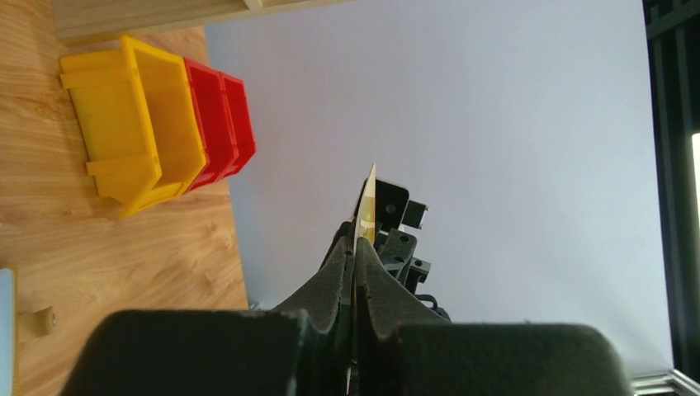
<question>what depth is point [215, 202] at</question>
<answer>678 mm</answer>
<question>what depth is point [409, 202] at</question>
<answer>312 mm</answer>
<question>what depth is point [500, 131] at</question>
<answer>798 mm</answer>
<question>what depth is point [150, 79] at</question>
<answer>448 mm</answer>
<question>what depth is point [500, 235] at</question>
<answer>817 mm</answer>
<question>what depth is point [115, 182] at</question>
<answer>377 mm</answer>
